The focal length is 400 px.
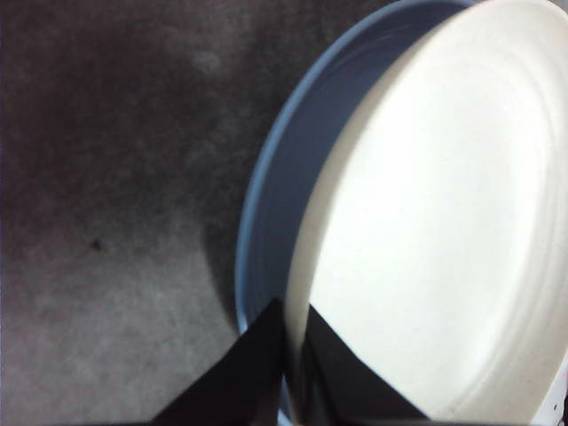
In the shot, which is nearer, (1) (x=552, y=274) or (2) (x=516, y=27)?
(2) (x=516, y=27)

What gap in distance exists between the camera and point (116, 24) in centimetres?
12.2

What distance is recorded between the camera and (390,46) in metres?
0.17

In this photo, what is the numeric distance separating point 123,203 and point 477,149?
0.434 ft

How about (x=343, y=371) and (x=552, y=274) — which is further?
(x=552, y=274)

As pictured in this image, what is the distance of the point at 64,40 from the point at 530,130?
18.2cm

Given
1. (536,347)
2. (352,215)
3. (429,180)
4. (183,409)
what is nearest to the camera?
(183,409)

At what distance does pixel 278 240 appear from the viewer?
0.515 feet

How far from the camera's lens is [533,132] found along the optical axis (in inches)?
7.13

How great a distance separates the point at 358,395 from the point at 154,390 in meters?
0.10

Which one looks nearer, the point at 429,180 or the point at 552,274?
the point at 429,180

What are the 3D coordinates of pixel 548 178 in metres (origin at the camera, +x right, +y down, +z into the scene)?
(0.126, -0.017, 0.199)

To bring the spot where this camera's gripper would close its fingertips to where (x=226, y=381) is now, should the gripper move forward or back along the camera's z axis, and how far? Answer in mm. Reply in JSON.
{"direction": "back", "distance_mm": 45}

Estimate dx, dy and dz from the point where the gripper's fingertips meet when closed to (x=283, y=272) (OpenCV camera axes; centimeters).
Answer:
(-0.4, -0.6, 3.7)

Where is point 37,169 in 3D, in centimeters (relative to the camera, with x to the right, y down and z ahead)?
(-7.3, -1.3, 11.7)

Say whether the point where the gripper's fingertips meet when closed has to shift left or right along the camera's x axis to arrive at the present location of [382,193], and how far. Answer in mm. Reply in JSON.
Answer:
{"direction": "right", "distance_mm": 28}

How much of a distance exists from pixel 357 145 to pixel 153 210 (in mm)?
81

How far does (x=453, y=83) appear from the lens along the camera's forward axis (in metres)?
0.13

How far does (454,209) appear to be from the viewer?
15.9 centimetres

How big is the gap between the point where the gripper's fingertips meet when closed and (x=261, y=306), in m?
0.04

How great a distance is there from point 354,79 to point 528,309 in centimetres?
14.8

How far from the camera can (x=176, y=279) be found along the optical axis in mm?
147

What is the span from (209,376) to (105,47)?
0.328 feet

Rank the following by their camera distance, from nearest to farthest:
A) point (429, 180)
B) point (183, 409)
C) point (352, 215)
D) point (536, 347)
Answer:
point (183, 409), point (352, 215), point (429, 180), point (536, 347)

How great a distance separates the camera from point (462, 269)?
0.17m

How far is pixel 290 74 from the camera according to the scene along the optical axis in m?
0.16

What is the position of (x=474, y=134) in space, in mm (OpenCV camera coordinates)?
(70, -30, 154)
